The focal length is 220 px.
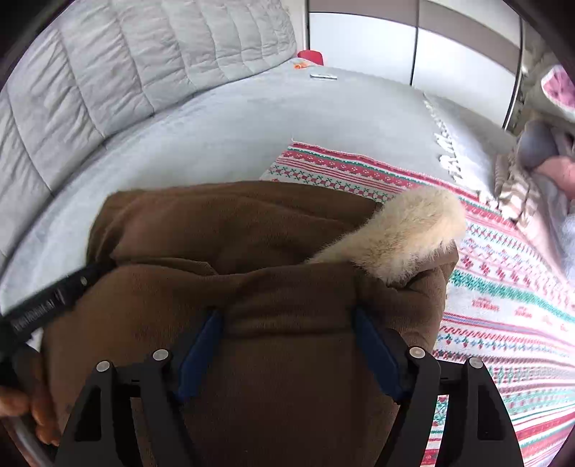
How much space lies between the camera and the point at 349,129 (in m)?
0.31

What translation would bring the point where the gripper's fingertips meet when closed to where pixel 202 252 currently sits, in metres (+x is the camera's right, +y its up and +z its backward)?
(-0.056, 0.036, -0.002)

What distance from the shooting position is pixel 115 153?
0.888 feet

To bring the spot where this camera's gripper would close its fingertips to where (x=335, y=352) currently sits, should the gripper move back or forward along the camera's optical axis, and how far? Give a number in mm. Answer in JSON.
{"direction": "back", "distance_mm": 38}

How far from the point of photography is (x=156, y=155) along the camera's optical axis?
25.4 cm

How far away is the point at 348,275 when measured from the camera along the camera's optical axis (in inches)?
4.29

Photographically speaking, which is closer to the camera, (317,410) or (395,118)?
(317,410)

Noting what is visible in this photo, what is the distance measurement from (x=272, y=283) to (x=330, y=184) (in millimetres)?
144

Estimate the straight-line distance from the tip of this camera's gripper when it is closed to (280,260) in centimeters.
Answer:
3.2

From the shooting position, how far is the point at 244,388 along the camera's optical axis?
0.267ft

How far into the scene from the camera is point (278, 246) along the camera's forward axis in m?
0.13

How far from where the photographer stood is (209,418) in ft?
0.23

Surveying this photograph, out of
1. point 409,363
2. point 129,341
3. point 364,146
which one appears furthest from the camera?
point 364,146

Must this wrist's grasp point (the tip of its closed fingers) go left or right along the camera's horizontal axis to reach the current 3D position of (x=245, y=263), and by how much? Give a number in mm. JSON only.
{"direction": "left", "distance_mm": 27}

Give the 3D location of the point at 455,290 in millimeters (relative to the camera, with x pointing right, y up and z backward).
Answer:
(136, -32, -142)

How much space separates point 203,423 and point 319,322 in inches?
2.88

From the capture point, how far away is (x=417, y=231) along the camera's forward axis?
0.10 m

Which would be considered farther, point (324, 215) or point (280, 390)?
point (324, 215)

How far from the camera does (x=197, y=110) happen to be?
363 mm

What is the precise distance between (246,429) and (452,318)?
6.13 inches

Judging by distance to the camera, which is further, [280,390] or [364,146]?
[364,146]

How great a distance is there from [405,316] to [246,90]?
60.3 cm

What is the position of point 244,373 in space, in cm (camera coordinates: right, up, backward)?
(-2.0, -5.4, -8.6)

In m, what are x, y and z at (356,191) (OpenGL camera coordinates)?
(0.067, 0.059, -0.208)

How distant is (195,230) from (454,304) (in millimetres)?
199

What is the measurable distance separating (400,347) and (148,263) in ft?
0.47

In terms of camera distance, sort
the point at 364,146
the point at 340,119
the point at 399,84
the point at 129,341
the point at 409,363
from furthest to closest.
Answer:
the point at 399,84, the point at 340,119, the point at 364,146, the point at 129,341, the point at 409,363
